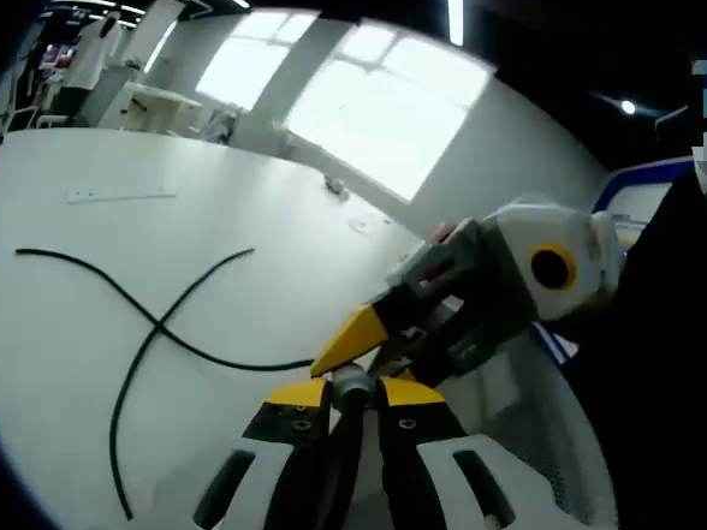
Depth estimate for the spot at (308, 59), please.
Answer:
2.10 metres.
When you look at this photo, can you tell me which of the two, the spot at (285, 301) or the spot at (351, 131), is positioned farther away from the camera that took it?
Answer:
The spot at (351, 131).
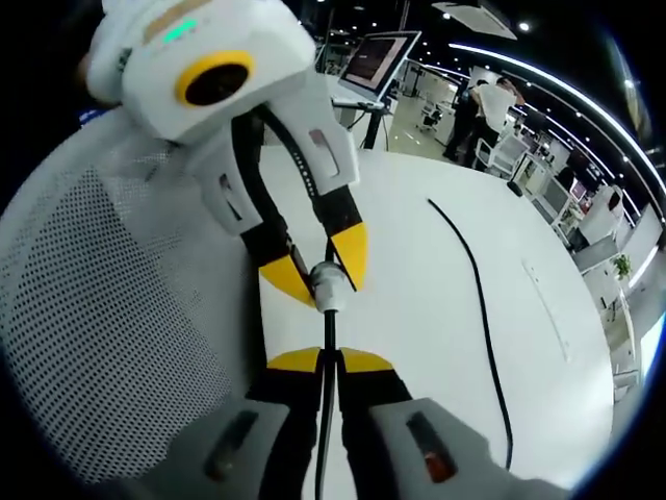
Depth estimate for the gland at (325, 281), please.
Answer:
0.13 metres.
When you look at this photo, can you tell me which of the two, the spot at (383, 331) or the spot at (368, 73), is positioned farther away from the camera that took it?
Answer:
The spot at (368, 73).
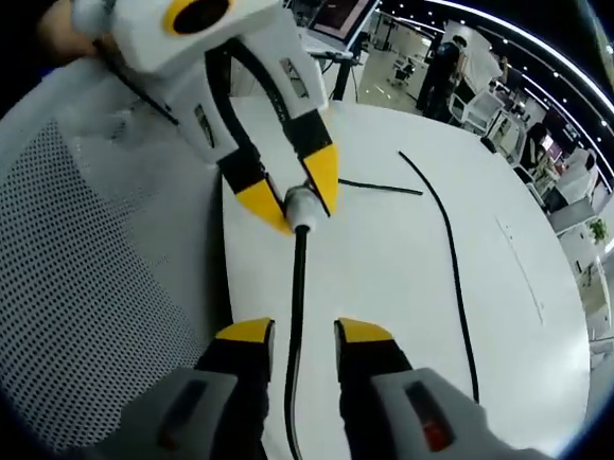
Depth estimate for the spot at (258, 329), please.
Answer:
0.10 metres.
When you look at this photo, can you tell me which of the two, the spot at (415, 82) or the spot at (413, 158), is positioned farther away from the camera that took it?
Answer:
The spot at (415, 82).
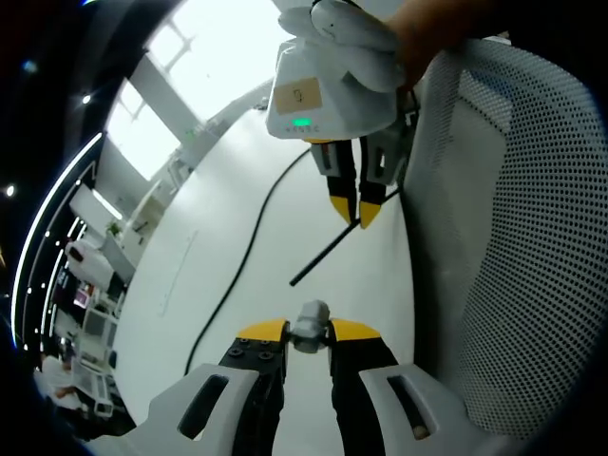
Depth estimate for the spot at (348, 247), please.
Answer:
0.28 metres.
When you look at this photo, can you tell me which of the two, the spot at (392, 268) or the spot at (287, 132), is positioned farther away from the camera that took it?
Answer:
The spot at (392, 268).
